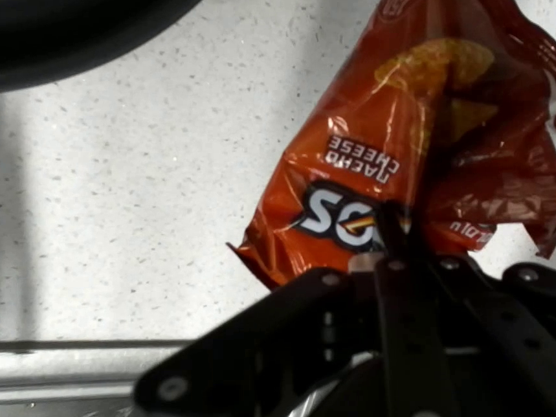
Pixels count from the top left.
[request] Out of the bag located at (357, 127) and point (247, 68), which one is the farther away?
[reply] Point (247, 68) is deeper.
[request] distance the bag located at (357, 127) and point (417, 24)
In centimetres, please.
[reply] Best guess: 3.6 centimetres.
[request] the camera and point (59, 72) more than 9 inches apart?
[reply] No
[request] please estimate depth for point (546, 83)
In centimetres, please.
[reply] Looks like 13.9 centimetres.
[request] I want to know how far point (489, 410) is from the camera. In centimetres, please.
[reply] I'd estimate 7.9 centimetres.
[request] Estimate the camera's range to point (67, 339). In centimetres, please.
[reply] 30.1 centimetres.
